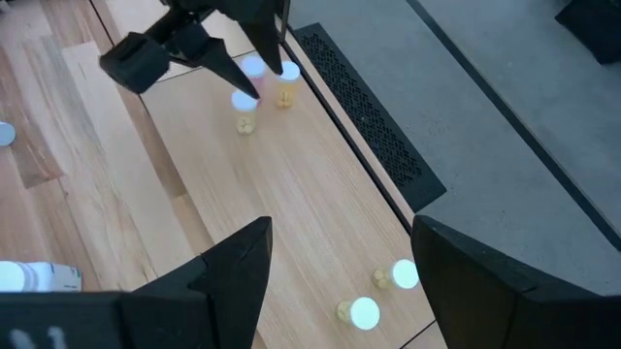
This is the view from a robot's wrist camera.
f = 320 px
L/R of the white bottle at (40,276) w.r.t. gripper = Left
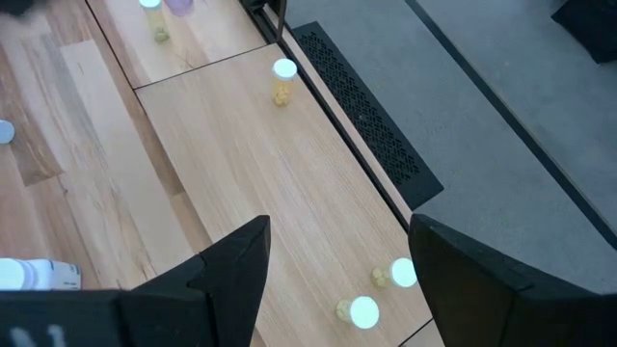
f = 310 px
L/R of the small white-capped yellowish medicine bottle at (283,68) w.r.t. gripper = Left
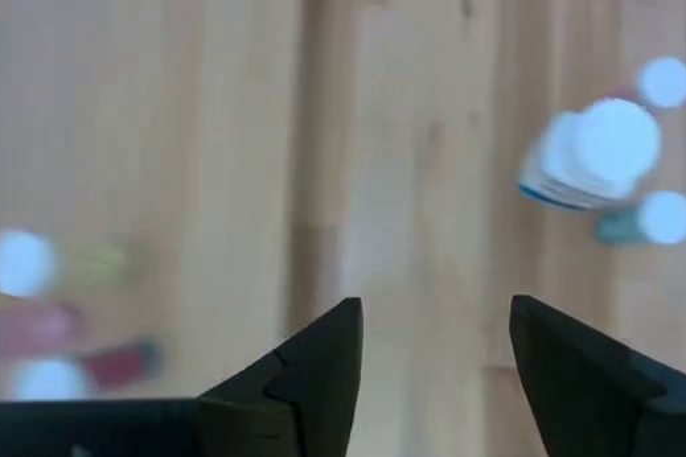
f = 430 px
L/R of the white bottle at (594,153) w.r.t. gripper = Right
